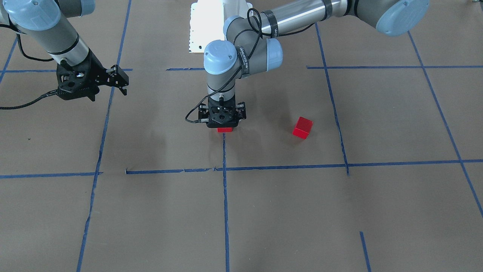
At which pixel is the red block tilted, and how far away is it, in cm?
(302, 129), 84.9 cm
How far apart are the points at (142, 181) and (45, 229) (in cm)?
28.9
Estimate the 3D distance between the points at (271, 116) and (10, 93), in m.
0.923
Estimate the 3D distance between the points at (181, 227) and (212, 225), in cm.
9.0
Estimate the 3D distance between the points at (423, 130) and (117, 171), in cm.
104.7
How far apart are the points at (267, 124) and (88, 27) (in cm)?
83.0
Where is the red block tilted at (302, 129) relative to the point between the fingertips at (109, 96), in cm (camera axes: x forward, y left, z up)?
9.5, -57.9, -9.4
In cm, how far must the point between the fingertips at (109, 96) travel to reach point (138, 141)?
17.3
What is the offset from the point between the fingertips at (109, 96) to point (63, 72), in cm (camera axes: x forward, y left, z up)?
-17.3, 1.5, 2.5
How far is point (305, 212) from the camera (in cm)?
79.0
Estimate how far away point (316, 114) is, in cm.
93.3
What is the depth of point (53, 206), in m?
0.771
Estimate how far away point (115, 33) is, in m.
1.044
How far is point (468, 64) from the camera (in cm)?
106.8
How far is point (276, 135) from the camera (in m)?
0.895
